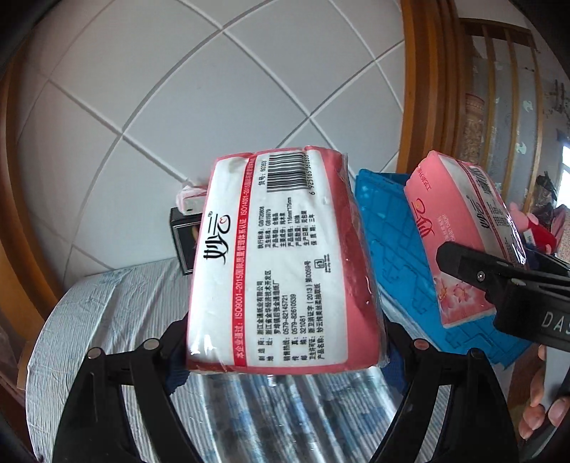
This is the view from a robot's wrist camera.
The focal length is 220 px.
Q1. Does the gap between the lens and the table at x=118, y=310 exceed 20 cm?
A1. yes

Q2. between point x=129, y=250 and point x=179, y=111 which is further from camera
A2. point x=129, y=250

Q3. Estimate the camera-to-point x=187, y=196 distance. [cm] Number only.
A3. 51.7

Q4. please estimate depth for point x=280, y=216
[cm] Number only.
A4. 9.1

